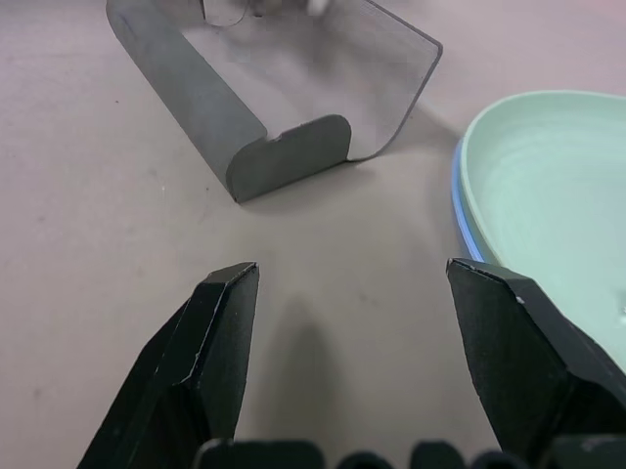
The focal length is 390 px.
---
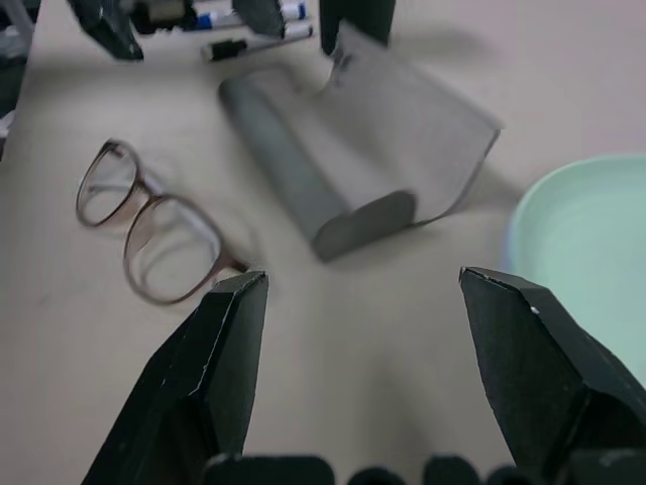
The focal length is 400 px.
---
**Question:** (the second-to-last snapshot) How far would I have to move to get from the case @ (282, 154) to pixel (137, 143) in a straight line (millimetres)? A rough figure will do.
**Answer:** 68

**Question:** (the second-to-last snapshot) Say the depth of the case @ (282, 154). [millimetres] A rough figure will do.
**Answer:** 152

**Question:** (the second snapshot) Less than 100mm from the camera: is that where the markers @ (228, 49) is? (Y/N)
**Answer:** N

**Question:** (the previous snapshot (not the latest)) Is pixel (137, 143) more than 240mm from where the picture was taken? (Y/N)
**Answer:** N

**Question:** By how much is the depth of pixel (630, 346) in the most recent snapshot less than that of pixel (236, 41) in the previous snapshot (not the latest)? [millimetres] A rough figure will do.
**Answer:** 70

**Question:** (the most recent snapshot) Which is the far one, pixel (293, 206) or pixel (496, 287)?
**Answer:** pixel (293, 206)

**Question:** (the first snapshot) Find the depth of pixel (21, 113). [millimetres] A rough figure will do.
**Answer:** 172

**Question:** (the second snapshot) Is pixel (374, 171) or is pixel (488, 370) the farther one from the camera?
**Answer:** pixel (374, 171)

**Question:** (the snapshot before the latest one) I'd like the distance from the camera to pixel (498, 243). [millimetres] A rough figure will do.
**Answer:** 153

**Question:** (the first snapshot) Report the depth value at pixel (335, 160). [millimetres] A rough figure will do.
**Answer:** 173

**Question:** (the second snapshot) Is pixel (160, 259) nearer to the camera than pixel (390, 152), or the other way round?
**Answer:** pixel (160, 259)

